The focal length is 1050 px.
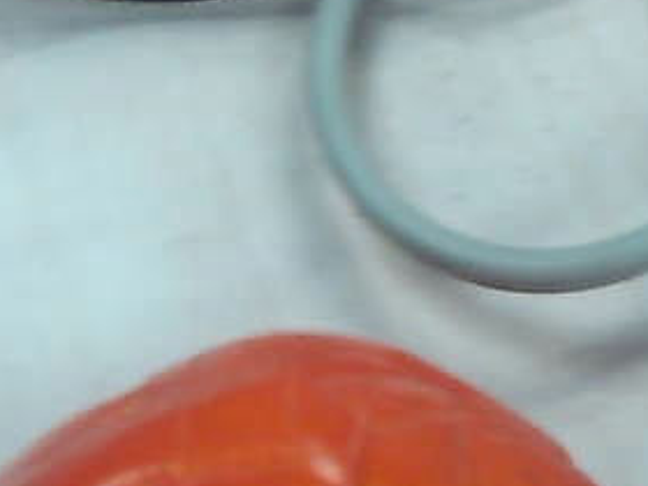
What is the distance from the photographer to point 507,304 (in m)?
0.17

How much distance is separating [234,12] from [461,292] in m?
0.07

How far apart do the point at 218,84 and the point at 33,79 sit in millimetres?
31

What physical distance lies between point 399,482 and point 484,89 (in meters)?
0.12

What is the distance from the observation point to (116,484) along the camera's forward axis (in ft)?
0.26

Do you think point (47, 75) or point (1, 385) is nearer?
point (1, 385)

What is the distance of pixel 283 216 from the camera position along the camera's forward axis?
0.584 ft

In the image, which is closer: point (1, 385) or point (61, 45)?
point (1, 385)

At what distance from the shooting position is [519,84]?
0.611ft

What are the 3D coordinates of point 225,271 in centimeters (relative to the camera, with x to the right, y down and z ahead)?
(-1.6, 0.5, 17.5)

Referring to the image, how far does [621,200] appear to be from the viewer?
0.18 metres

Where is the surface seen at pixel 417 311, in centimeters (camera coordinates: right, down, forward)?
(1.5, 1.1, 17.1)

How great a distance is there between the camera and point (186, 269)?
0.574ft

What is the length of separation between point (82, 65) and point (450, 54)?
0.209 feet

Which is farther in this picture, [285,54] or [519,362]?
[285,54]

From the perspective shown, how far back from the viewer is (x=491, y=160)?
0.18 m

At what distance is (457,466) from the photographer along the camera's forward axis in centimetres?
8.0

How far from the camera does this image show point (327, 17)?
0.18 m

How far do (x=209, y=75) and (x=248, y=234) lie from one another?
3.1 centimetres

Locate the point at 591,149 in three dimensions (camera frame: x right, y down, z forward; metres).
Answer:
(0.046, -0.016, 0.181)
